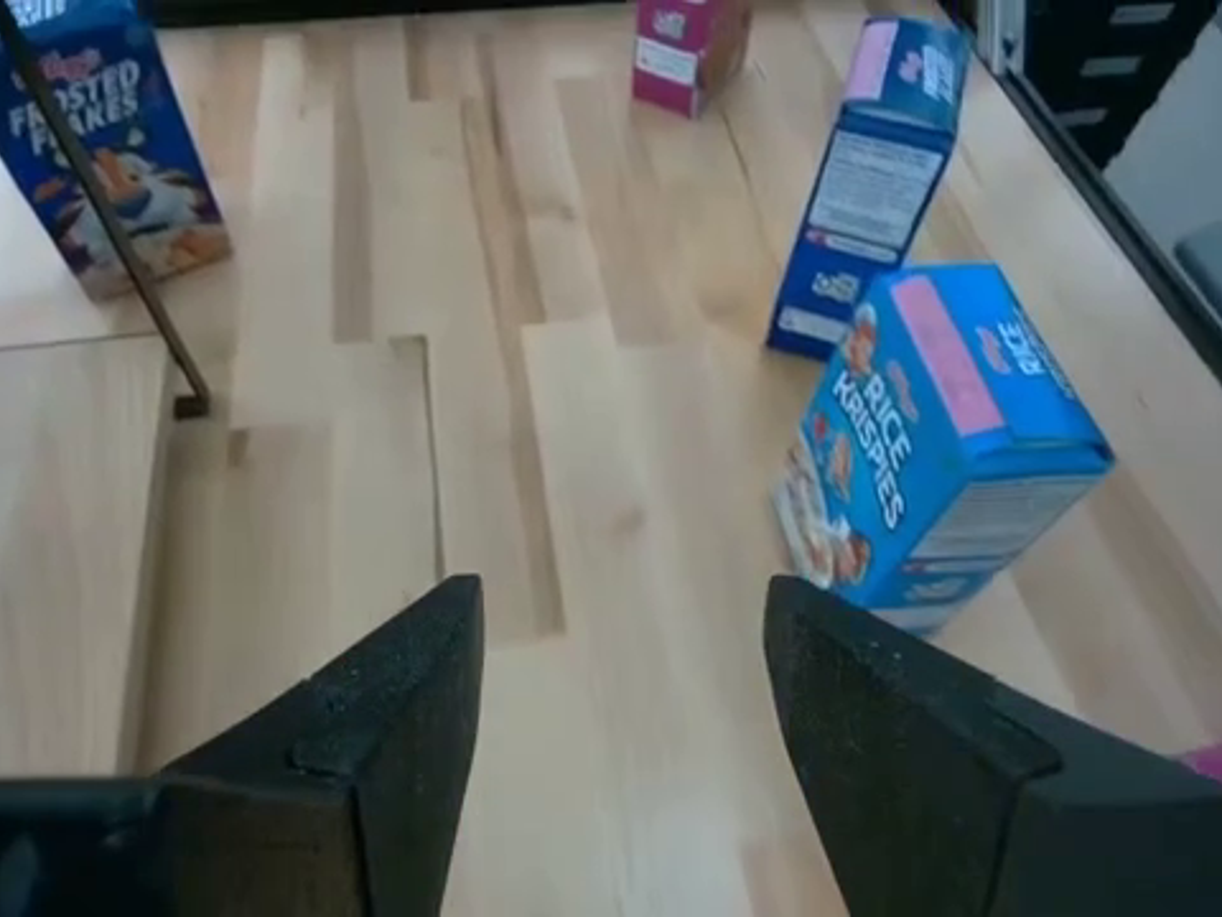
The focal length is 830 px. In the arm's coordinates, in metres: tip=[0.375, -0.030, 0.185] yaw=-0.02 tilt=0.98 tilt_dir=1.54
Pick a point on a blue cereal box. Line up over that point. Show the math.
Blue cereal box: at (948, 449)
Where the gripper would land: (577, 876)
Offset right in the picture ≈ 0.094 m
Offset up in the picture ≈ 0.081 m
Picture right, in the arm's axes = (cos(yaw), sin(yaw)) = (cos(-0.02), sin(-0.02)) = (1.000, -0.020)
Picture up, in the arm's axes = (-sin(yaw), cos(yaw)) = (0.020, 1.000)
Move = offset right * picture right + offset up * picture up = 0.094 * (1.000, -0.020) + 0.081 * (0.020, 1.000) = (0.096, 0.079) m
New position = tip + move = (0.375, -0.030) + (0.096, 0.079) = (0.471, 0.049) m
Distance to move = sqrt(0.096^2 + 0.079^2) = 0.124 m
Lined up before the move (within 0.02 m)? 0.124 >= 0.02, so no
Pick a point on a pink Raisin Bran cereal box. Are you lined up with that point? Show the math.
Pink Raisin Bran cereal box: at (693, 54)
Where the gripper would land: (577, 876)
Offset right in the picture ≈ 0.068 m
Offset up in the picture ≈ 0.399 m
Picture right, in the arm's axes = (cos(yaw), sin(yaw)) = (cos(-0.02), sin(-0.02)) = (1.000, -0.020)
Picture up, in the arm's axes = (-sin(yaw), cos(yaw)) = (0.020, 1.000)
Move = offset right * picture right + offset up * picture up = 0.068 * (1.000, -0.020) + 0.399 * (0.020, 1.000) = (0.076, 0.398) m
New position = tip + move = (0.375, -0.030) + (0.076, 0.398) = (0.451, 0.368) m
Distance to move = sqrt(0.076^2 + 0.398^2) = 0.405 m
Lined up (within 0.02 m)? 0.405 >= 0.02, so no
